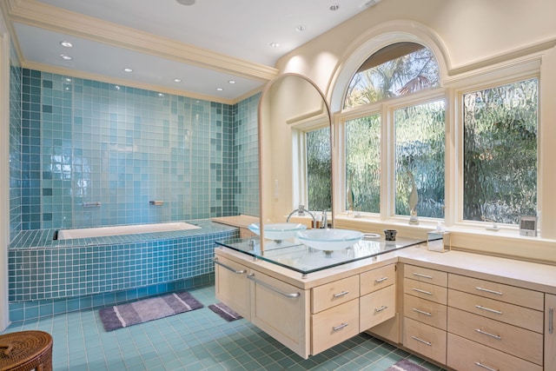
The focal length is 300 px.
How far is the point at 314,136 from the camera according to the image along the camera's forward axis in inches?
117

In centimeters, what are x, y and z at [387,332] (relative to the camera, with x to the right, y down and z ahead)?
(81, 108, 223)

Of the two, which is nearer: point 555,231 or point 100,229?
point 555,231

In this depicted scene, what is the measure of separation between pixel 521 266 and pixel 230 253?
6.07 feet

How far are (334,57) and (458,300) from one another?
2.56 meters

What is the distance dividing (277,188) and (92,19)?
7.55ft

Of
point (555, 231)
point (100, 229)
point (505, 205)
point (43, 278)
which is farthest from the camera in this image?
point (100, 229)

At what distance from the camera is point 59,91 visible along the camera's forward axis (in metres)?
3.67

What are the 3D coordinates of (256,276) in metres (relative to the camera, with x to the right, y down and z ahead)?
(-0.13, 0.56, 1.86)

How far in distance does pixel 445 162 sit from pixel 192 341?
248 cm

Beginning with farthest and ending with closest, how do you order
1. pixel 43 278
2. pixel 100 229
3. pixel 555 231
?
pixel 100 229 > pixel 43 278 > pixel 555 231

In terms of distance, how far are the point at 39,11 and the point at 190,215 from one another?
2936 mm

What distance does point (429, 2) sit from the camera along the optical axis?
2.46m

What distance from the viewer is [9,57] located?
2.63 m

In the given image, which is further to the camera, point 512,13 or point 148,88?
point 148,88

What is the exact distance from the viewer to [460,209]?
2428mm

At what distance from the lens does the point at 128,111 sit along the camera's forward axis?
4.13 metres

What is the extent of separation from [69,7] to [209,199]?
291 cm

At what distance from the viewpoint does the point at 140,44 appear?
3.04m

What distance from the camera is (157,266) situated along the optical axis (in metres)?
3.24

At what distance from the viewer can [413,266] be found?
2066 millimetres

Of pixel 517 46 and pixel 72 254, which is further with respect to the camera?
pixel 72 254

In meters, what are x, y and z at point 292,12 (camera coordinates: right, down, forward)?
(0.14, -1.70, 2.96)
